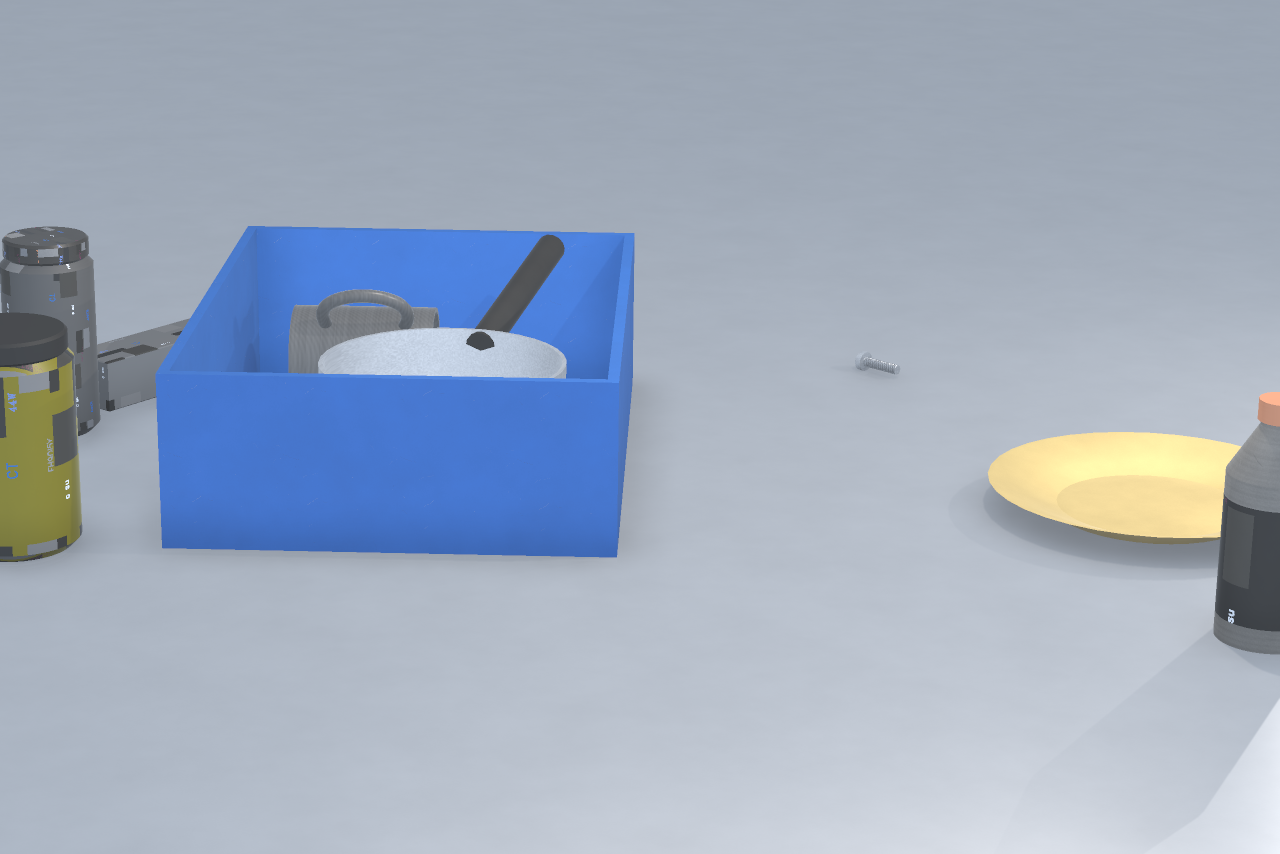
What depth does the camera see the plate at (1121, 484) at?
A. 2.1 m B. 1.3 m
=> A. 2.1 m
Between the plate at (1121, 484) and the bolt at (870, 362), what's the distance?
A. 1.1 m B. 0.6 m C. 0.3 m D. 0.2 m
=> C. 0.3 m
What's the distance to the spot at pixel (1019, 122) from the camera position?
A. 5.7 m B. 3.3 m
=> B. 3.3 m
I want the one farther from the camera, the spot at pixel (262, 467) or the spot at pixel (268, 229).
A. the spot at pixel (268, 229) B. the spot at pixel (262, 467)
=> A. the spot at pixel (268, 229)
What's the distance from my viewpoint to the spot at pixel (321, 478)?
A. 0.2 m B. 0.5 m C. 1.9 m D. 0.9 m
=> C. 1.9 m
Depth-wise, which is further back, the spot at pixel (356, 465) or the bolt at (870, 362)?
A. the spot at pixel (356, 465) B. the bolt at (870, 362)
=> B. the bolt at (870, 362)
